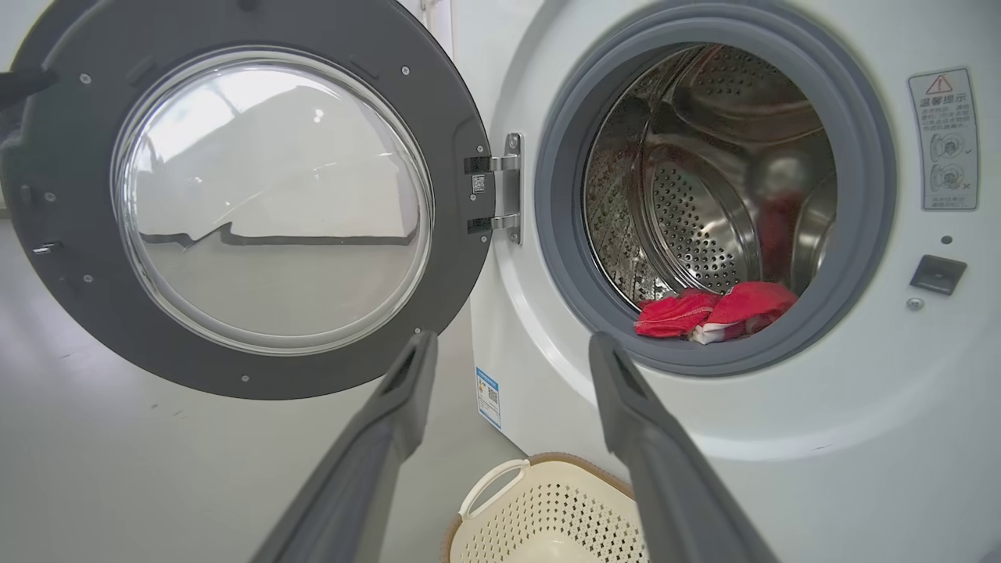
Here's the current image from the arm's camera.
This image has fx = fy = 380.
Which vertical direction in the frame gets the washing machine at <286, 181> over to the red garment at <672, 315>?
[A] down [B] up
[A] down
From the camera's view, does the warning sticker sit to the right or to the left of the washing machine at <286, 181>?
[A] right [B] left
[A] right
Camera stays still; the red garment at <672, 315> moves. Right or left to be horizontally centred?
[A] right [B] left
[B] left
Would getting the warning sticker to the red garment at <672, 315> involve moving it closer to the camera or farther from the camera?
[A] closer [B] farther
[A] closer
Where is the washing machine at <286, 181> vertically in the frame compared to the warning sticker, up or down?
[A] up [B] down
[A] up
